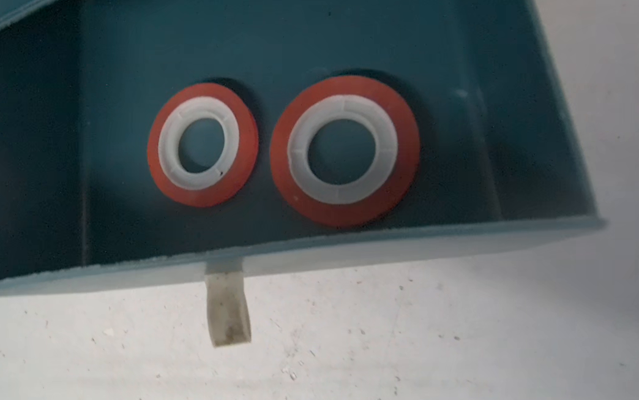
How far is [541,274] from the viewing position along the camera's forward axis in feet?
0.74

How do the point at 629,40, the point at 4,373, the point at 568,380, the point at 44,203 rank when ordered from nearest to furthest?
the point at 44,203, the point at 568,380, the point at 629,40, the point at 4,373

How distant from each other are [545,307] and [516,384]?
3.5 cm

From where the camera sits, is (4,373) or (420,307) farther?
(4,373)

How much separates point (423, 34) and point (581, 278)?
0.13 m

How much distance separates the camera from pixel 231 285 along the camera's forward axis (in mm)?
135

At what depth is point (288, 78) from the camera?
17.7 cm

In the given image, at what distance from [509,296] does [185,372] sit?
0.18 m

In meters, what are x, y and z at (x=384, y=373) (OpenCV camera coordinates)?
(0.029, 0.082, 0.226)

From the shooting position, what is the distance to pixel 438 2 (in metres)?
0.18

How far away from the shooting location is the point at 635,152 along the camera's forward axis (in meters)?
0.23

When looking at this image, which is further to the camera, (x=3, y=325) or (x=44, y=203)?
(x=3, y=325)

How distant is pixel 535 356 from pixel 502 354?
12mm

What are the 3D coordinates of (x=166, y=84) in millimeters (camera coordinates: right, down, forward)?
(-73, -52, 185)

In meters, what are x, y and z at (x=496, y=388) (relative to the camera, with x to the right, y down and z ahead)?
(0.076, 0.080, 0.218)

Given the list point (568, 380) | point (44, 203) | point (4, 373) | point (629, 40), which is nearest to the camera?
point (44, 203)

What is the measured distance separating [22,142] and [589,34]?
0.898 feet

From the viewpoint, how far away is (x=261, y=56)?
0.18m

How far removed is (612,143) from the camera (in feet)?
0.76

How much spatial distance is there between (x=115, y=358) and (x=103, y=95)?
0.16m

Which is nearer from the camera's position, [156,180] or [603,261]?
[156,180]

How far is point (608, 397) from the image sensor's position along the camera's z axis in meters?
0.21

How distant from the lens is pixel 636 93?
235 millimetres
